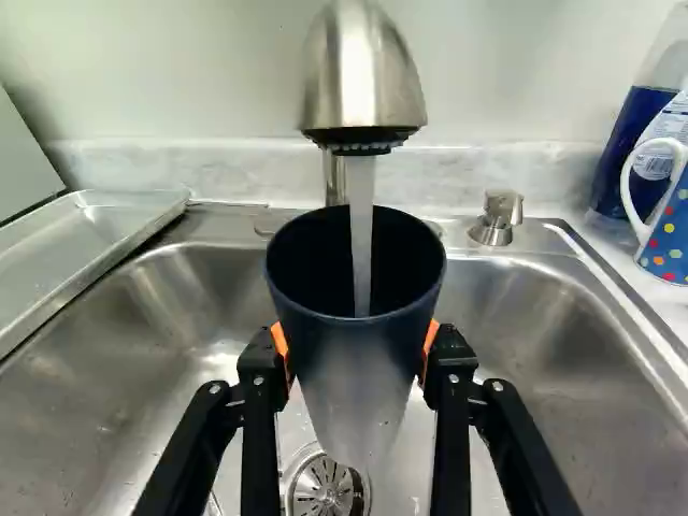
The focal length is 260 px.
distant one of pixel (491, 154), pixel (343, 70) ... pixel (491, 154)
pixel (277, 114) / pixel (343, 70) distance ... 33.8 centimeters
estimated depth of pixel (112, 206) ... 42.2 centimeters
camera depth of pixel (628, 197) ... 27.6 centimeters
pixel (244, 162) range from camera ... 39.4 centimeters
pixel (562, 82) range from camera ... 31.6 centimeters
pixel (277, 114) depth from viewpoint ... 36.9 centimeters
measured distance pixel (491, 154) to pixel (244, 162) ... 36.2 centimeters
